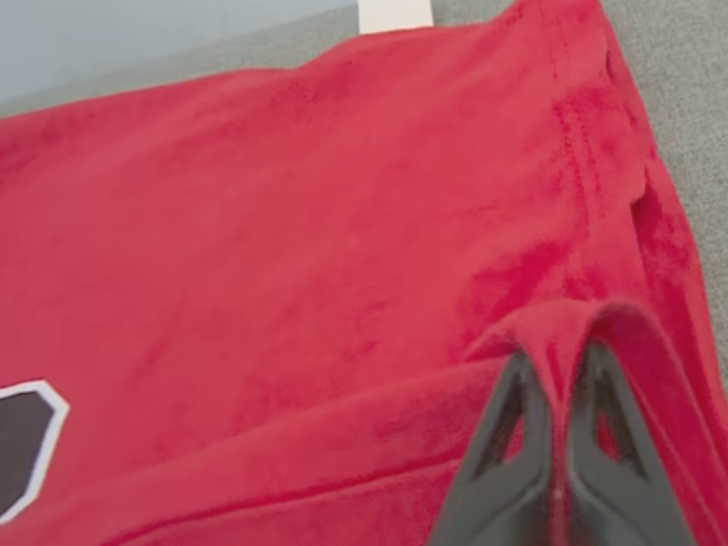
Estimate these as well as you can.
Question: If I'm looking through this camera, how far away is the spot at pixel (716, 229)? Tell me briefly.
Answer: Roughly 15.7 centimetres from the viewpoint.

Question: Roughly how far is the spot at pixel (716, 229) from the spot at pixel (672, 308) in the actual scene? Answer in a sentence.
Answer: It's about 3.0 centimetres.

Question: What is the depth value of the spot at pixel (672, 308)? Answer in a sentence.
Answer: It's 14.1 centimetres away.

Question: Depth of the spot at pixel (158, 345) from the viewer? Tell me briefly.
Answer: Depth: 20.1 centimetres.

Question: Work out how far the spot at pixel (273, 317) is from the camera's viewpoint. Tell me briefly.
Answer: Roughly 19.2 centimetres from the viewpoint.

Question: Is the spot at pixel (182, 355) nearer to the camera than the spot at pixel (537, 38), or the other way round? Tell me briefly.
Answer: The spot at pixel (182, 355), by the look of it.

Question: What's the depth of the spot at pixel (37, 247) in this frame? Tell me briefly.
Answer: 24.8 centimetres from the camera.

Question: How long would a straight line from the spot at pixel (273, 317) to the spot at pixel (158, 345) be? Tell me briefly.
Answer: Estimated: 3.0 centimetres.

